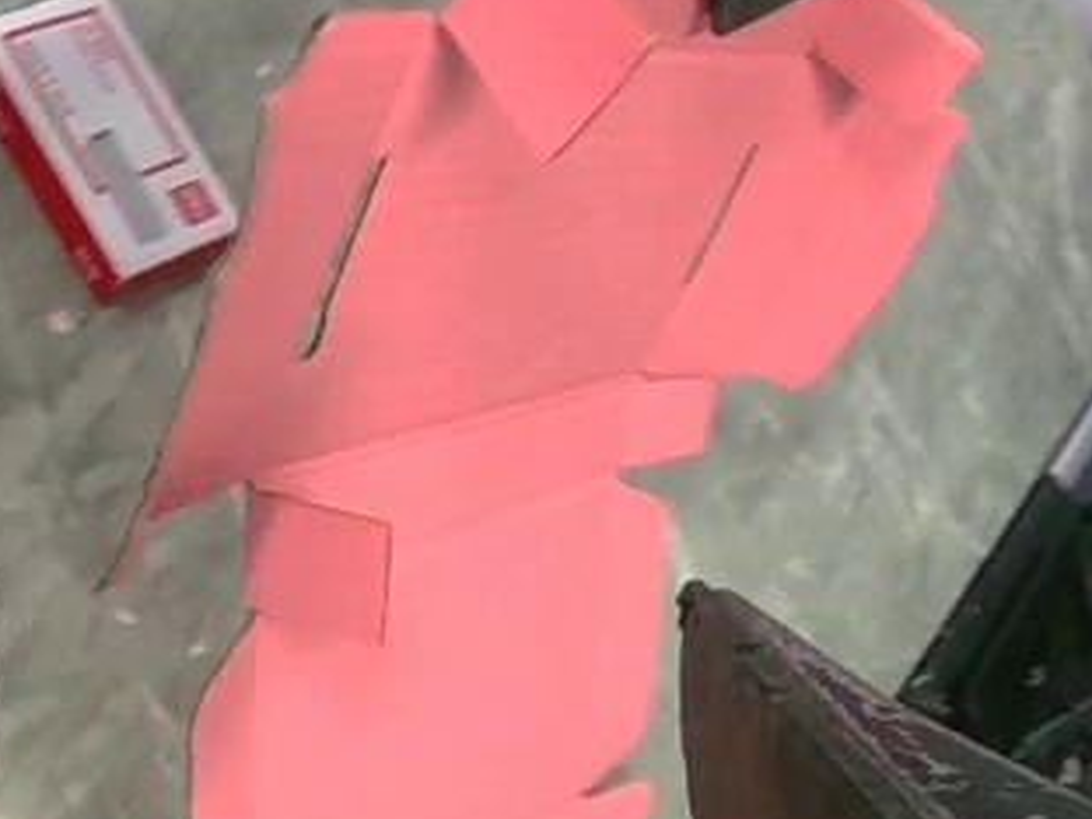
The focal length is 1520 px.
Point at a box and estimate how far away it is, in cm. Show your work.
Position in the image: (50, 64)
Edges: (18, 12), (178, 271)
Apparent size = √((178 − 18)² + (271 − 12)²) = 304 px
Physical size ≈ 7.0 cm
Distance from the camera = focal length × physical size ÷ apparent size = 1520 × 7.0 ÷ 304 = 35.0 cm
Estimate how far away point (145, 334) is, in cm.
35.3
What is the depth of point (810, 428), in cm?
46.4
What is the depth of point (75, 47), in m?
0.350
